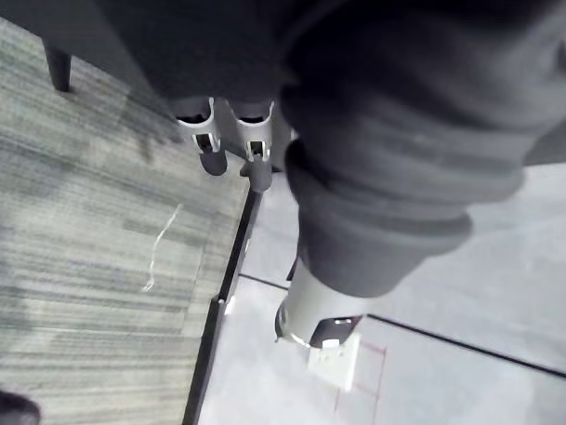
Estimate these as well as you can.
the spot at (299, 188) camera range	67 mm
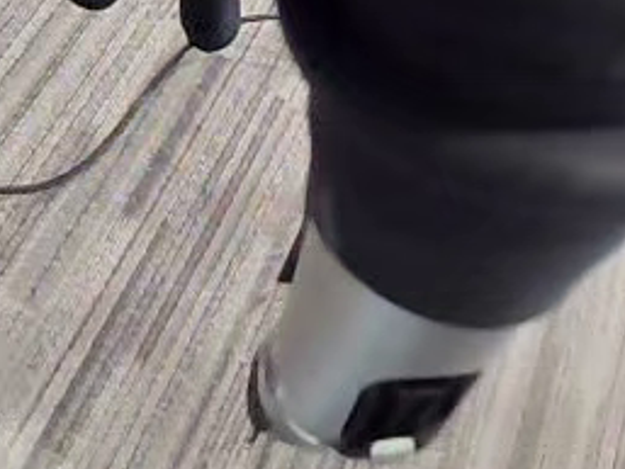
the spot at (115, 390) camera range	633 mm
